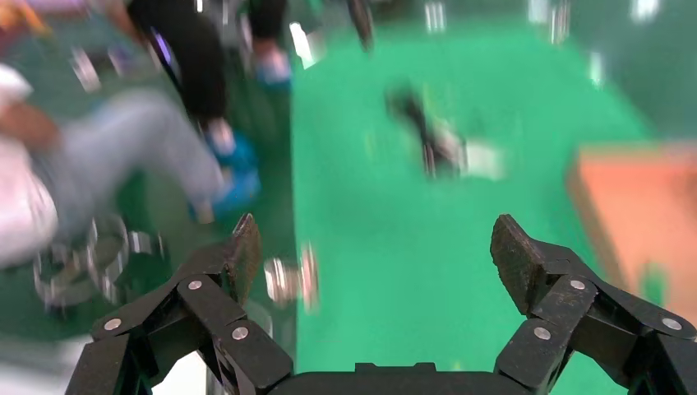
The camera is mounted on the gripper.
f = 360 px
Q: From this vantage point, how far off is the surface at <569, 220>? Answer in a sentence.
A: The surface at <569, 220> has a depth from the camera of 48.8 centimetres.
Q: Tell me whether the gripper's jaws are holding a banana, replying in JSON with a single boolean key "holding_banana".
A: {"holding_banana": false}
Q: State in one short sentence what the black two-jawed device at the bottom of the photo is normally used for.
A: It is used to grasp and hold objects so they can be picked up and moved.
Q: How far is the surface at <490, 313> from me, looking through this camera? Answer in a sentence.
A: From the lens, the surface at <490, 313> is about 42.2 centimetres away.
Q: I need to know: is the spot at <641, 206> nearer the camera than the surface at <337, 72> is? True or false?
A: true
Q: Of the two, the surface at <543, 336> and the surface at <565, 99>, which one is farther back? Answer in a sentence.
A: Of the two, the surface at <543, 336> and the surface at <565, 99>, the farther is the surface at <565, 99>.
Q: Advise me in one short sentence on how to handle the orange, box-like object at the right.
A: Approach it slowly and grip it gently by an edge, since its contents and weight aren't clear.
